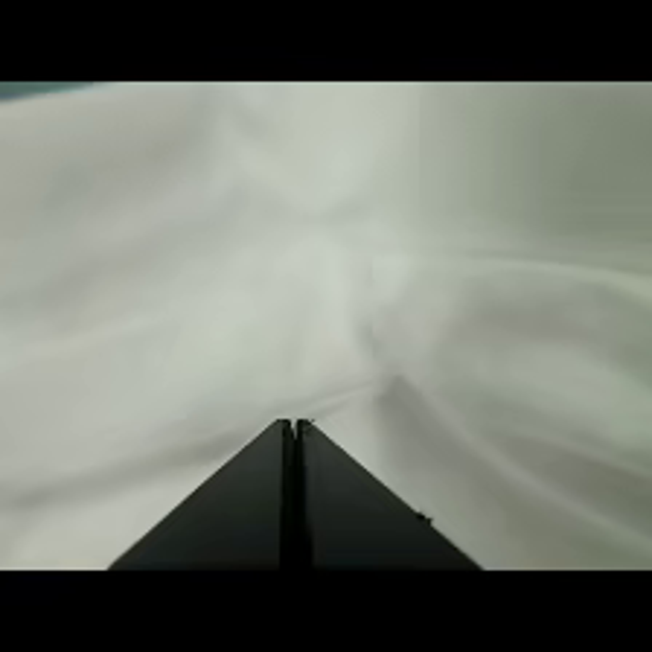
Would you say the spot at pixel x=21, y=542 sits under 56 centimetres away from the camera? Answer yes or no.
Yes.
Would you say the spot at pixel x=71, y=548 sits under 11 centimetres away from the camera? Answer yes or no.
No.
Would you say the spot at pixel x=234, y=432 sits under 20 centimetres away from the camera? Answer yes or no.
No.
Would you say the spot at pixel x=100, y=493 sits under 40 centimetres away from the camera? Answer yes or no.
Yes.
Would you say the spot at pixel x=144, y=272 sits under 10 centimetres away from the camera? Answer yes or no.
No.
